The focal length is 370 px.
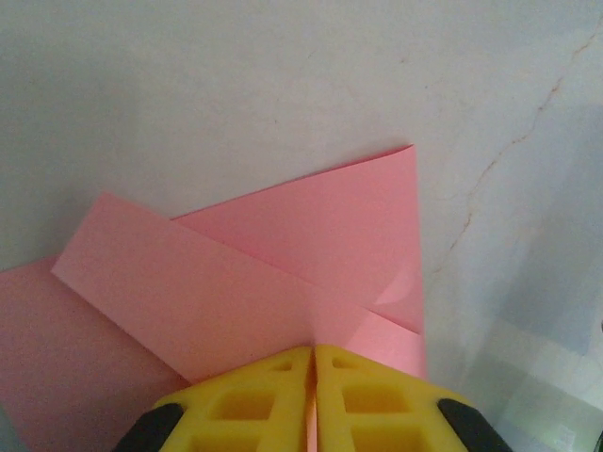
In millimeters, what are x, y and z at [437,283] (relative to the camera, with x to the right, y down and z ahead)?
(44, 19, 119)

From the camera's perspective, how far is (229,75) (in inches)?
2.68

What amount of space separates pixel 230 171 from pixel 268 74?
0.81 inches

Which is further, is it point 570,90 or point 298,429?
point 570,90

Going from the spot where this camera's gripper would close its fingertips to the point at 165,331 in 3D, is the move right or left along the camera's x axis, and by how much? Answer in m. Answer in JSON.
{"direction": "left", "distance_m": 0.028}

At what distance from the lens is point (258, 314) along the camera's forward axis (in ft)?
0.271

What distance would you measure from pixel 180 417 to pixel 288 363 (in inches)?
1.03

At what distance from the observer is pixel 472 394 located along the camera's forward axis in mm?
150

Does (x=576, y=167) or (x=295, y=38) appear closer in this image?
(x=295, y=38)

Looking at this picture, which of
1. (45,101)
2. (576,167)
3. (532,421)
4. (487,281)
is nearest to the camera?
(45,101)

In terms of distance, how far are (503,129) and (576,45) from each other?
0.171 feet

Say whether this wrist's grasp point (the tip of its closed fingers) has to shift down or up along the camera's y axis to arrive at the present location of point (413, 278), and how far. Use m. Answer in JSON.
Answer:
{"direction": "up", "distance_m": 0.019}

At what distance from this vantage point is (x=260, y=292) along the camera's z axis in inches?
3.21

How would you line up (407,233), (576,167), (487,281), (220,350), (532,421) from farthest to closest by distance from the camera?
(532,421)
(576,167)
(487,281)
(407,233)
(220,350)

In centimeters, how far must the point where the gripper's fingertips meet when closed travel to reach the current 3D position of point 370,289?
2.6

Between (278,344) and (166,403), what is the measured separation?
0.029 m

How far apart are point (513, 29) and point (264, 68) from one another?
88 mm

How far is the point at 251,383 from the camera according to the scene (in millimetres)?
71

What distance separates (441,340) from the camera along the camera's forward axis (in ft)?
0.419

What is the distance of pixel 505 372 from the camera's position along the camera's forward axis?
163 millimetres

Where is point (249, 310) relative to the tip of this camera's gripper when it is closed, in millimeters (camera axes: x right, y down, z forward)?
(-13, -16, -12)

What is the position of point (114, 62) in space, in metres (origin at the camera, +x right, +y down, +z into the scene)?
(-0.029, -0.026, 0.058)

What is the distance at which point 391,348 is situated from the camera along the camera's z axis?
0.367 feet

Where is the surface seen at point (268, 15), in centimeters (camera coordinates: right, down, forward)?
(-0.6, -4.0, 7.0)

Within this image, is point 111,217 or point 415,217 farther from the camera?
point 415,217

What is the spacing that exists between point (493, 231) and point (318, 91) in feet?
0.290

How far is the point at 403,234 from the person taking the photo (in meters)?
0.105
